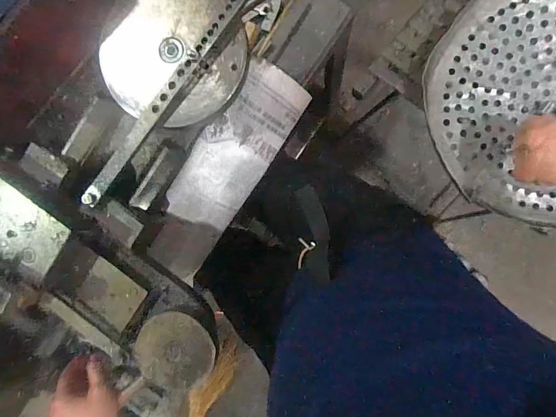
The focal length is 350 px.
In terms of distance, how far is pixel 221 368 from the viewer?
1.34 metres

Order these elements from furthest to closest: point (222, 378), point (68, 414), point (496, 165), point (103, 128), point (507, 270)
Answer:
point (222, 378) → point (507, 270) → point (496, 165) → point (103, 128) → point (68, 414)

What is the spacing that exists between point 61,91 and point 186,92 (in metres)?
0.32

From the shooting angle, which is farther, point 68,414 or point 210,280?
point 210,280

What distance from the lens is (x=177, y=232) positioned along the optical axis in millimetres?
583

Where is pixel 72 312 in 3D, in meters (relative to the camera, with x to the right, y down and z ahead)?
(-0.261, 0.133, 0.444)

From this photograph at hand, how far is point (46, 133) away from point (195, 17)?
14.23 inches

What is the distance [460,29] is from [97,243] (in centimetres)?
61.2

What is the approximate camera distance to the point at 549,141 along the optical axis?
0.43 metres

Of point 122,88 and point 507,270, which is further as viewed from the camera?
point 507,270

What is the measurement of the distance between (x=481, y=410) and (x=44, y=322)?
0.56 m

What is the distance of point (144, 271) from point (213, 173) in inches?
7.50

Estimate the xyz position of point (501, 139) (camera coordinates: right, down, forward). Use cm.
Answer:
(35.1, -10.9, 54.8)

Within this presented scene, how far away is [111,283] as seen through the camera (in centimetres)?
44.7

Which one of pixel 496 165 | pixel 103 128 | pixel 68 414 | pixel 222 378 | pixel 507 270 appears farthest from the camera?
pixel 222 378

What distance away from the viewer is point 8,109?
54.0 cm

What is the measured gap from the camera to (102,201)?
1.502ft

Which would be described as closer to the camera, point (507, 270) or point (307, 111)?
point (307, 111)

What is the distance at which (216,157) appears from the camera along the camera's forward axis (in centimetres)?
55.8

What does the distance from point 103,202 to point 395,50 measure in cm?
50.4

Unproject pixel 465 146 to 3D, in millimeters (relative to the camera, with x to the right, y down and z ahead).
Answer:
(297, -97, 553)

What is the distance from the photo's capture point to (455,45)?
1.779 ft

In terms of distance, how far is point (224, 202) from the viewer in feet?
1.94
